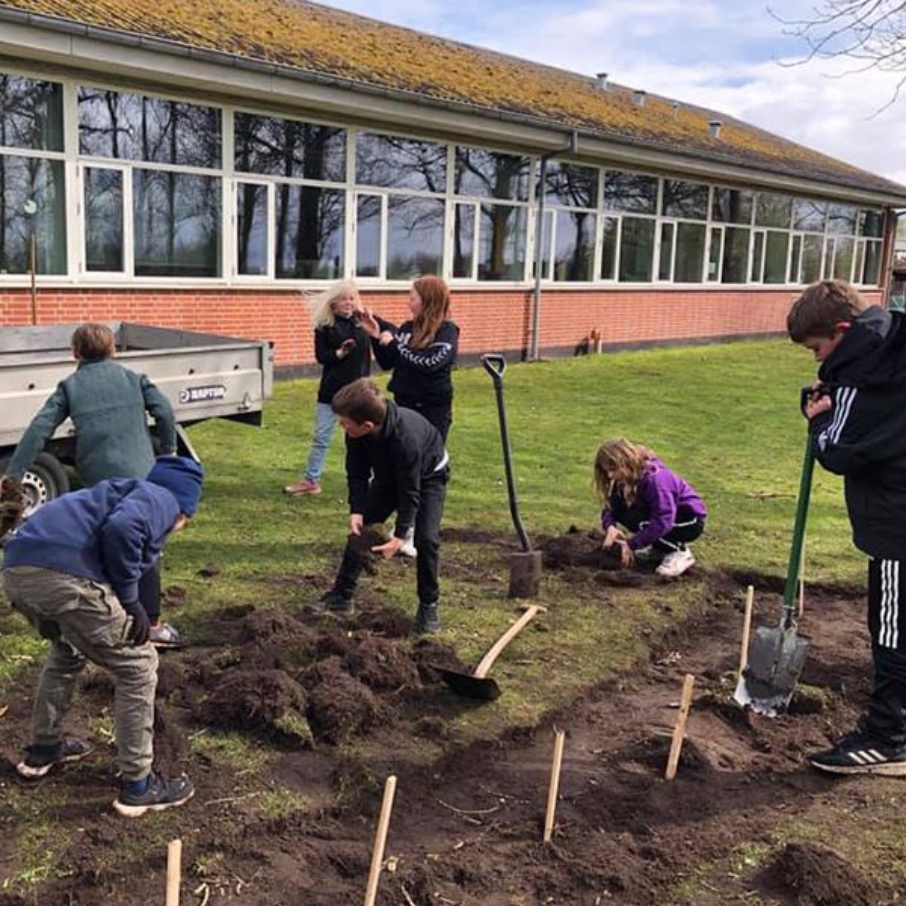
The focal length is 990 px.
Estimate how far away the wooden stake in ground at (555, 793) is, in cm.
332.8
